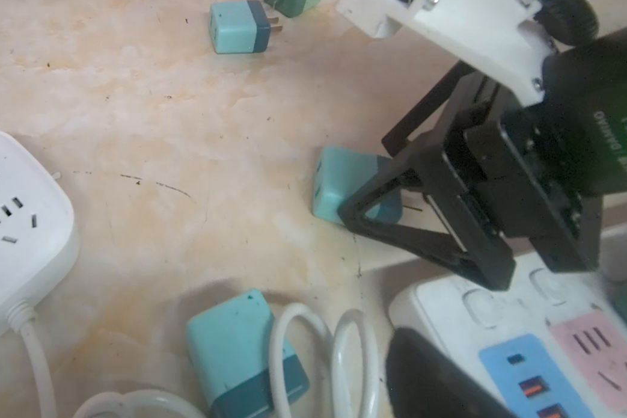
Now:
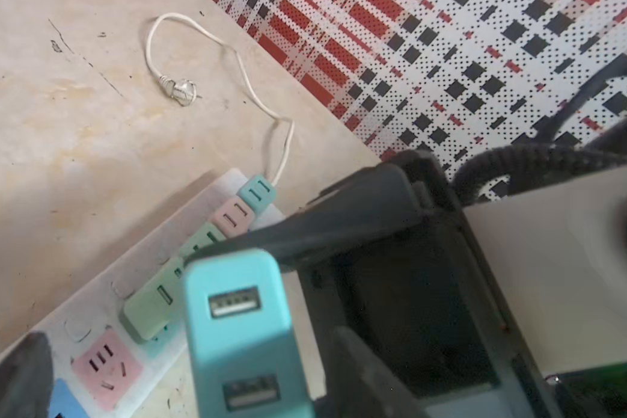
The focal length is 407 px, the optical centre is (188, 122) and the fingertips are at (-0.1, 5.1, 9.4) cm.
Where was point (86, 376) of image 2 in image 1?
[571, 350]
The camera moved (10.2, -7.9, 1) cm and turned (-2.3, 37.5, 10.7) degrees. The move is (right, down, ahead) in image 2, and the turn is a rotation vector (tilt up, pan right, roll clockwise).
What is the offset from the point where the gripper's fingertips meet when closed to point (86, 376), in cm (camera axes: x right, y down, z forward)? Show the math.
Same point in image 1: (571, 350)
Lens distortion: small
With the camera's turn undone = (571, 350) rotated by (2.3, -37.5, -10.7) degrees = (249, 237)
Shift in x = 249 - 86 = 163 px
Pixels from centre = 249 - 188 = 61 px
Depth = (focal length · move right - pixels from centre · move ahead) / shift = (407 · 10.2 - 61 · 1) / 163 = (4151.4 - 61) / 163 = 4090.4 / 163 = 25.1 cm
Right of the camera ≈ -6.3 cm
Down from the camera ≈ 14.7 cm
From the fingertips = (right, down, depth) - fingertips = (-6.3, 14.7, 25.1) - (-0.1, 5.1, 9.4) = (-6.2, 9.6, 15.7) cm
Is that point where the fingertips would close? no
